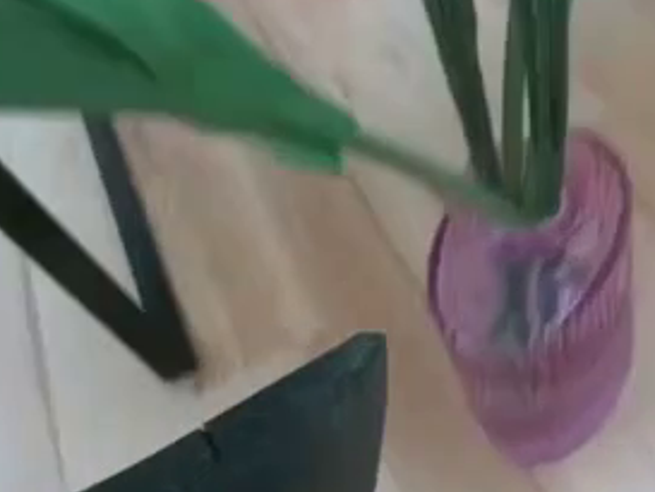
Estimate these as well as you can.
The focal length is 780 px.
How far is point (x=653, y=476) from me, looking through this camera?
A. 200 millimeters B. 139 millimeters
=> A. 200 millimeters
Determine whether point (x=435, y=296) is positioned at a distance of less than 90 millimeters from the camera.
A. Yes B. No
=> B. No
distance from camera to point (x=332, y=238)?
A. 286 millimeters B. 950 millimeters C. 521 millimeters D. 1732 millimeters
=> A. 286 millimeters
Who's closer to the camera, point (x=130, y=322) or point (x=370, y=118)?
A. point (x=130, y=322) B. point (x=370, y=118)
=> A. point (x=130, y=322)
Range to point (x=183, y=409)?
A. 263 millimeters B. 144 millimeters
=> A. 263 millimeters
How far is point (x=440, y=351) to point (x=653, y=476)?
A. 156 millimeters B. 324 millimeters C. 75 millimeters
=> C. 75 millimeters
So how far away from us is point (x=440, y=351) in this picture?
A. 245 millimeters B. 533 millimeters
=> A. 245 millimeters
